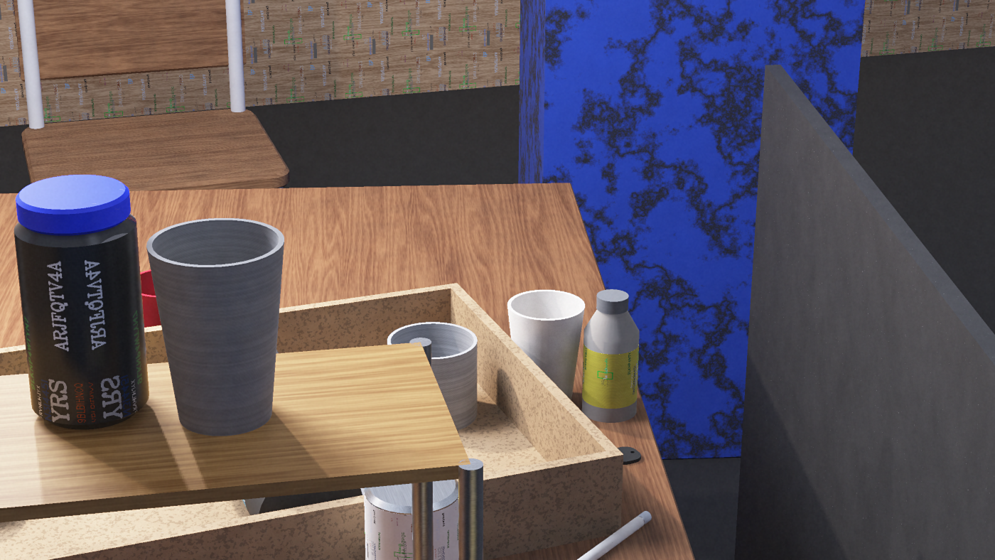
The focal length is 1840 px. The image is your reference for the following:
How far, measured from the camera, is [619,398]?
68.40 inches

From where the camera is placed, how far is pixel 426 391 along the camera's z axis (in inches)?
42.53

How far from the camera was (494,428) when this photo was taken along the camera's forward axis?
5.669ft

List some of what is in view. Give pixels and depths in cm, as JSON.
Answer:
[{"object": "jar", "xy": [81, 300], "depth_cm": 99.7}]

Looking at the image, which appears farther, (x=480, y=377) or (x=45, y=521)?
(x=480, y=377)

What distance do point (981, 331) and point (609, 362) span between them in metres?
0.345

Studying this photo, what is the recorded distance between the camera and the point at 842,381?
2004mm

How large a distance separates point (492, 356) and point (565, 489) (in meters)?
0.276

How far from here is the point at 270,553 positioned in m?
1.435

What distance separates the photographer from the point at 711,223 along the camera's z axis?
3040mm

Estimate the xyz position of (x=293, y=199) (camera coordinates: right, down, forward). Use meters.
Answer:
(-0.258, -0.102, 2.321)

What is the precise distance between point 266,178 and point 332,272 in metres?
1.134

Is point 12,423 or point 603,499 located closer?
point 12,423

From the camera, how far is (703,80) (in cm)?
294.6

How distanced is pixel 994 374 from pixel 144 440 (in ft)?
2.563

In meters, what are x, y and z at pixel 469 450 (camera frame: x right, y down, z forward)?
(-0.026, 0.156, 1.686)

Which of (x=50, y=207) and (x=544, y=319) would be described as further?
(x=544, y=319)

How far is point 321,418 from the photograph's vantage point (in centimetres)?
104.7
